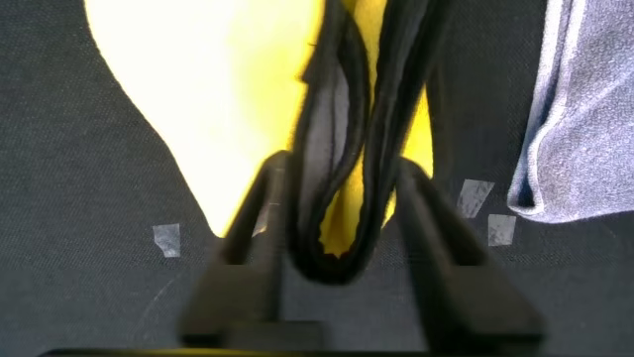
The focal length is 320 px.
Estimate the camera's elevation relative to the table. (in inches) It's 7.3 inches up.
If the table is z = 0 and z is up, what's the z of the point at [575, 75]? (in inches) It's 0.6 inches up.
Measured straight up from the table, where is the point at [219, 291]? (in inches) Its height is 4.9 inches.
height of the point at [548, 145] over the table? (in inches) Its height is 0.6 inches.
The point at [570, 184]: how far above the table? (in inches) Its height is 0.6 inches.
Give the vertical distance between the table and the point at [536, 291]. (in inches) It's 0.0 inches up.
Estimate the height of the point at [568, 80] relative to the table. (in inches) It's 0.6 inches up.
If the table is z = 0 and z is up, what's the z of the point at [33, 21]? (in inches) Its height is 0.0 inches.
